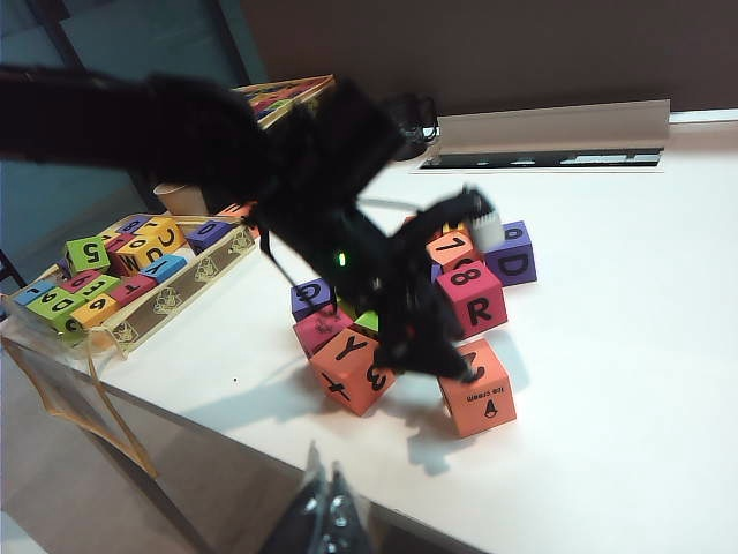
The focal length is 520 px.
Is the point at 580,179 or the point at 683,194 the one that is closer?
the point at 683,194

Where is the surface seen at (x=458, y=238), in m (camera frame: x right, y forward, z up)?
(0.094, 0.592, 0.042)

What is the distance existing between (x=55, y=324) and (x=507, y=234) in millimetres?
601

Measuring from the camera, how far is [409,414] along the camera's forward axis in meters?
0.469

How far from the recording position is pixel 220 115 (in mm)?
309

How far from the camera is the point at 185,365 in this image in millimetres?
627

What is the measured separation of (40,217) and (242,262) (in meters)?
2.645

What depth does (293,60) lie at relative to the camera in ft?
3.520

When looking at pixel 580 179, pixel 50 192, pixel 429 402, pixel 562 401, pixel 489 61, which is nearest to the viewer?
pixel 562 401

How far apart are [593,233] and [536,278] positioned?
0.104 m

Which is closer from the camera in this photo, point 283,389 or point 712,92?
point 283,389

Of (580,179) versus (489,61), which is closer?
(580,179)

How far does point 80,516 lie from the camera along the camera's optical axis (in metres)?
1.432

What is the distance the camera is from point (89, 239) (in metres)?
0.837

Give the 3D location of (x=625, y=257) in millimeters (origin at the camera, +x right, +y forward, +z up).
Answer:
(267, 562, 19)

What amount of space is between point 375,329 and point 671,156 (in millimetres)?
494

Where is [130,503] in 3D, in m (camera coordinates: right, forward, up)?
(-0.661, 1.422, -0.616)

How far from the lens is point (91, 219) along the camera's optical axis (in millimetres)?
3109

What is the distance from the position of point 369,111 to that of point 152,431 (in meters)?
1.601

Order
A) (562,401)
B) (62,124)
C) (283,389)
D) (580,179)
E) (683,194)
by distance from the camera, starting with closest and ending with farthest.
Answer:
(62,124)
(562,401)
(283,389)
(683,194)
(580,179)

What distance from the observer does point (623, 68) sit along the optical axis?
76.7cm

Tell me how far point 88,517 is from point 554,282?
145.0cm

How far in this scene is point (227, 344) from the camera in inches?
25.16
